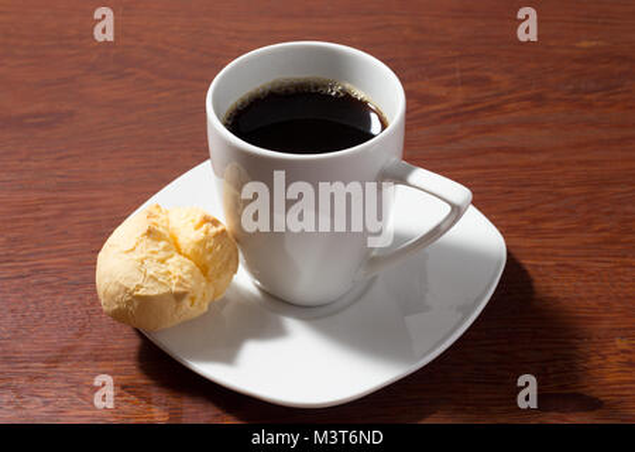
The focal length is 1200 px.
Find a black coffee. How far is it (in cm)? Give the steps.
Location: (305, 116)
Opposite edges: (226, 116), (384, 117)
Span in pixels = √((384 − 226)² + (117 − 116)²) = 158 px
Actual span ≈ 6.2 cm
Distance = focal length × actual span ÷ span in pixels = 1200 × 6.2 ÷ 158 = 47.1 cm
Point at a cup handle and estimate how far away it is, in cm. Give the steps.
Location: (431, 188)
Opposite edges: (356, 280), (442, 177)
Span in pixels = √((442 − 356)² + (280 − 177)²) = 134 px
Actual span ≈ 4.8 cm
Distance = focal length × actual span ÷ span in pixels = 1200 × 4.8 ÷ 134 = 43.0 cm
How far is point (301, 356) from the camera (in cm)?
44.0
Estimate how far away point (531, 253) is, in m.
0.497
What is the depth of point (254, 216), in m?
0.443
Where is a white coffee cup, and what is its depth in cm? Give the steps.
Location: (359, 163)
Opposite edges: (288, 44), (345, 293)
Span in pixels = √((345 − 288)² + (293 − 44)²) = 255 px
Actual span ≈ 9.6 cm
Distance = focal length × actual span ÷ span in pixels = 1200 × 9.6 ÷ 255 = 45.2 cm
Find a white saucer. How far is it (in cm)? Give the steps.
Location: (346, 325)
Opposite edges: (162, 348), (498, 277)
Span in pixels = √((498 − 162)² + (348 − 277)²) = 343 px
Actual span ≈ 12.9 cm
Distance = focal length × actual span ÷ span in pixels = 1200 × 12.9 ÷ 343 = 45.1 cm
